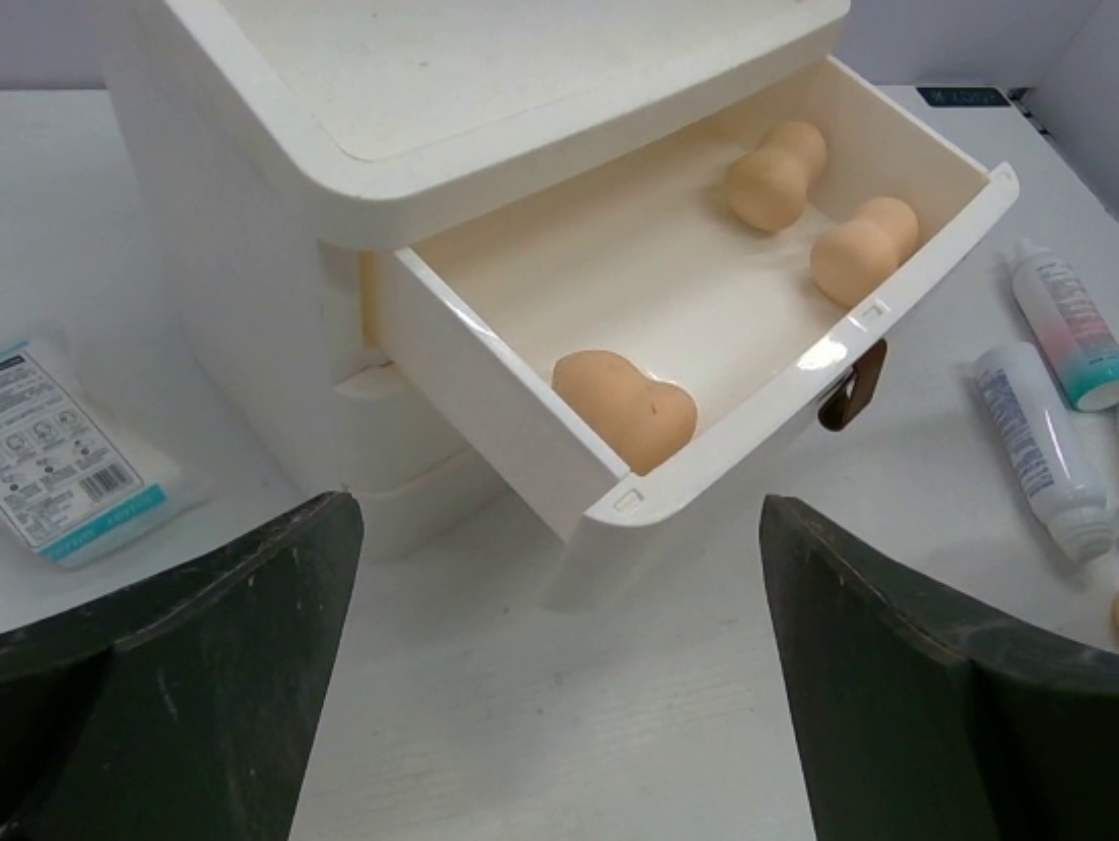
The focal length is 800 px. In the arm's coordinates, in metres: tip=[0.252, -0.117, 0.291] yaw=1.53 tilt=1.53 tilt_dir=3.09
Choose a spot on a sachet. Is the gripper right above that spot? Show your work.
Sachet: at (51, 453)
Spot straight below the gripper: (446, 811)
Gap right in the picture ≈ -0.206 m
Gap up in the picture ≈ 0.135 m
Picture right, in the arm's axes = (cos(yaw), sin(yaw)) = (cos(1.53), sin(1.53)) = (0.041, 0.999)
Picture up, in the arm's axes = (-sin(yaw), cos(yaw)) = (-0.999, 0.041)
Move = gap right · picture right + gap up · picture up = -0.206 · (0.041, 0.999) + 0.135 · (-0.999, 0.041) = (-0.143, -0.200) m
New position = tip + move = (0.252, -0.117) + (-0.143, -0.200) = (0.109, -0.317) m
Length of the move = √((-0.143)² + (-0.200)²) = 0.246 m
Lined up (within 0.02 m)? 0.246 ≥ 0.02, so no
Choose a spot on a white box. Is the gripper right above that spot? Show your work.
White box: at (460, 51)
Spot straight below the gripper: (446, 811)
Gap right in the picture ≈ -0.036 m
Gap up in the picture ≈ 0.204 m
Picture right, in the arm's axes = (cos(yaw), sin(yaw)) = (cos(1.53), sin(1.53)) = (0.041, 0.999)
Picture up, in the arm's axes = (-sin(yaw), cos(yaw)) = (-0.999, 0.041)
Move = gap right · picture right + gap up · picture up = -0.036 · (0.041, 0.999) + 0.204 · (-0.999, 0.041) = (-0.205, -0.028) m
New position = tip + move = (0.252, -0.117) + (-0.205, -0.028) = (0.047, -0.145) m
Length of the move = √((-0.205)² + (-0.028)²) = 0.207 m
Lined up (within 0.02 m)? 0.207 ≥ 0.02, so no
